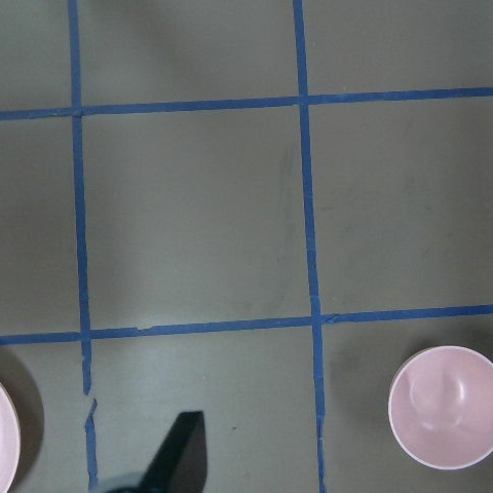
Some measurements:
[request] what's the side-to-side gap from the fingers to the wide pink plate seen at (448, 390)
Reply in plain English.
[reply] The left/right gap between the gripper fingers and the wide pink plate seen at (448, 390) measures 12.9 centimeters to the right.
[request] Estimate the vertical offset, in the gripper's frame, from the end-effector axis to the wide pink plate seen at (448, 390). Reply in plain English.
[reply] The up/down offset of the wide pink plate seen at (448, 390) from the tool axis, in gripper coordinates, is 12.9 centimeters down.
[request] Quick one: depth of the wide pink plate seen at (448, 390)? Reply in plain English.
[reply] The wide pink plate seen at (448, 390) is at a depth of 50.6 centimeters.
